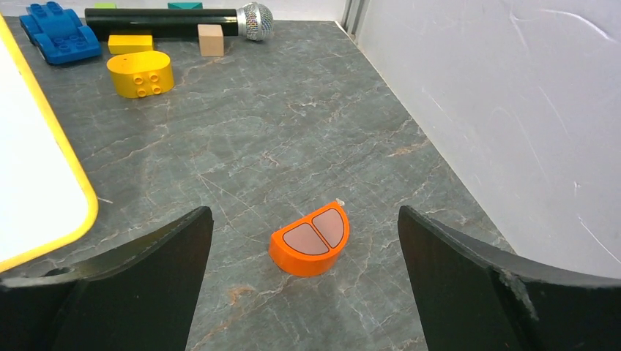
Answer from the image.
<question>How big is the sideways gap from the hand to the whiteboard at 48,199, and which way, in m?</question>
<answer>The horizontal offset in the image from the tool tip to the whiteboard at 48,199 is 0.170 m left.</answer>
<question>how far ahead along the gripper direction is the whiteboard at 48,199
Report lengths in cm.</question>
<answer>Moving straight along its axis, the tool tip reaches the level of the whiteboard at 48,199 after 3.7 cm.</answer>
